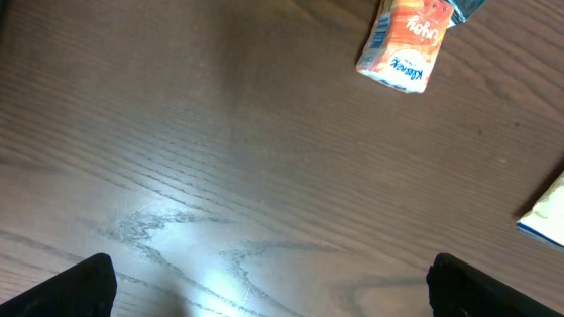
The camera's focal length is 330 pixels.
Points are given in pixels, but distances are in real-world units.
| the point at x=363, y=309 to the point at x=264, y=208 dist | 143 mm. |
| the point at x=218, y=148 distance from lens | 271 mm. |
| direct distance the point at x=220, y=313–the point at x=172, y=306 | 43 mm. |
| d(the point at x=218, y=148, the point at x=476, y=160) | 244 mm. |
